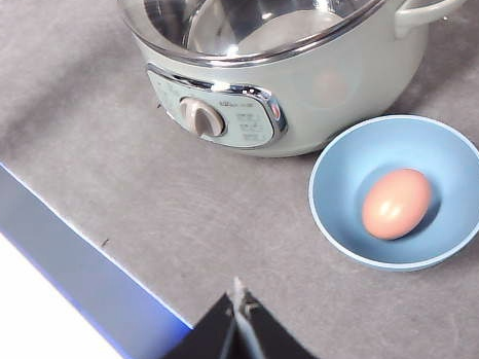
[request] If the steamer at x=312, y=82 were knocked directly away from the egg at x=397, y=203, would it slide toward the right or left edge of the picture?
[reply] Left
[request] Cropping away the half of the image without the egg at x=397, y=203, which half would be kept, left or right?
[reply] Right
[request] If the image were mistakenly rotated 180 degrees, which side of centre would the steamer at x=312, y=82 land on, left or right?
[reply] Left
